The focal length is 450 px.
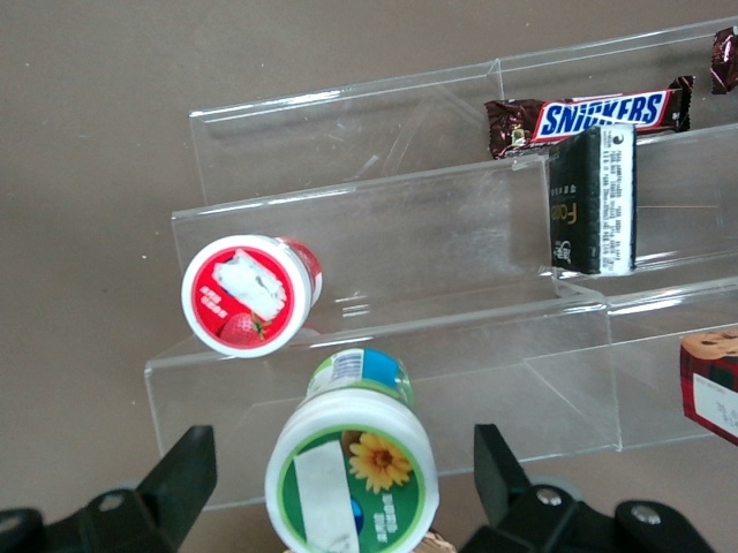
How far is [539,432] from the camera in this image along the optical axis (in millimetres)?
223

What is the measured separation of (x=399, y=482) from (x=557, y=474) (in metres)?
0.306

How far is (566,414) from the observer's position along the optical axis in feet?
0.730

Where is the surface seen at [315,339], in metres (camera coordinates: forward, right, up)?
(0.227, -0.030, -0.032)

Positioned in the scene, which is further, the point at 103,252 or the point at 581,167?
the point at 103,252

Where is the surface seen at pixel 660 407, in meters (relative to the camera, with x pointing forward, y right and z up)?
(0.221, 0.144, -0.066)

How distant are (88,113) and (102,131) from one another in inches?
0.71

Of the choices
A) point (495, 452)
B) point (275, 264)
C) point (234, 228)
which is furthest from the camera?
point (234, 228)

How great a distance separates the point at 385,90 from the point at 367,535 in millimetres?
314

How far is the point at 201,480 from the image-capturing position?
12.8 cm

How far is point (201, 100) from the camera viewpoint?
13.90 inches

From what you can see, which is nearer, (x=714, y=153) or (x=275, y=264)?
(x=275, y=264)

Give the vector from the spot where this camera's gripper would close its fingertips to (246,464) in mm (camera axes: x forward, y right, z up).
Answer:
(66, -54, -41)

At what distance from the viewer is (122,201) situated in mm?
360

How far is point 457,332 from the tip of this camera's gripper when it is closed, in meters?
0.088

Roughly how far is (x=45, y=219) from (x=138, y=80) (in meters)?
0.138

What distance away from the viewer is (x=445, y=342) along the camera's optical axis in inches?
8.73

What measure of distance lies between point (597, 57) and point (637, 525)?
367 millimetres

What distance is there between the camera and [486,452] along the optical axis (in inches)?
4.76

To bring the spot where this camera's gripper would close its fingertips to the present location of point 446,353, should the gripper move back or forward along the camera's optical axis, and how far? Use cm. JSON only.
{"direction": "forward", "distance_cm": 6.7}

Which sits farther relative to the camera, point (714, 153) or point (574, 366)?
point (714, 153)

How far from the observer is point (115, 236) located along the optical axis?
362 millimetres

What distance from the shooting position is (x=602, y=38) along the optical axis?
1.141ft

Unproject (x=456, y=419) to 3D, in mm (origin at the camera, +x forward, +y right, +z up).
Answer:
(223, 41, -72)

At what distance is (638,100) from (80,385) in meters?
0.487

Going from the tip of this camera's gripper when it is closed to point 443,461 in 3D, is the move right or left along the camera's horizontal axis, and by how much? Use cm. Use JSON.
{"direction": "right", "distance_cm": 4.5}

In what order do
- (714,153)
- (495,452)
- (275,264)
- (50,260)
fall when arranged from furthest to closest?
(50,260), (714,153), (275,264), (495,452)
